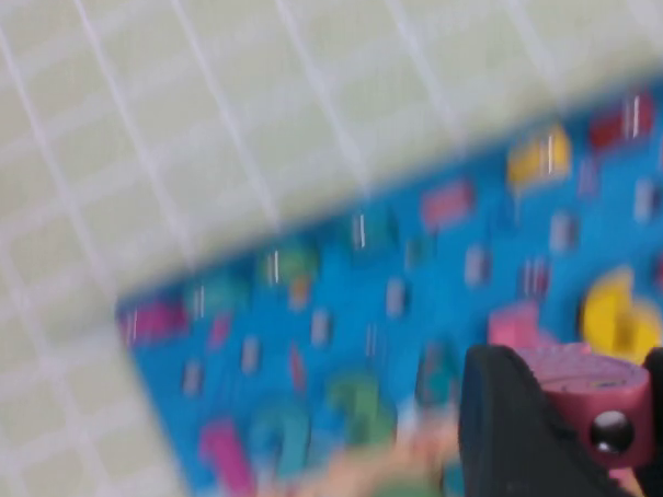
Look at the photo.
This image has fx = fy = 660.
### For this image, determine the depth of the spot at (352, 259). No need to be exact.
Approx. 33 cm.

### please estimate depth for the spot at (538, 392)
No need to be exact.
Approx. 9 cm.

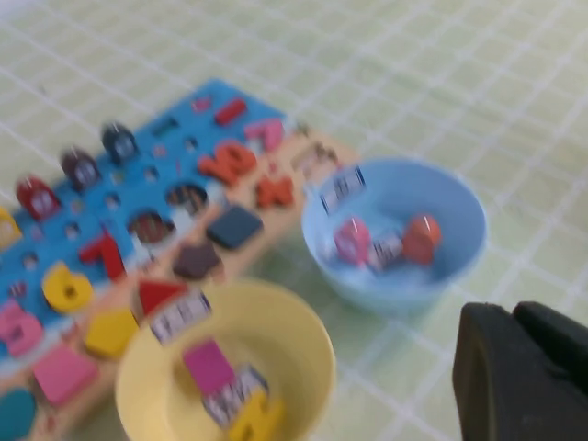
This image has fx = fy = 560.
### For this image, determine the depth of the spot at (277, 291). No need to be exact.
Approx. 35 cm.

### please estimate depth for the spot at (116, 347)
No need to be exact.
Approx. 37 cm.

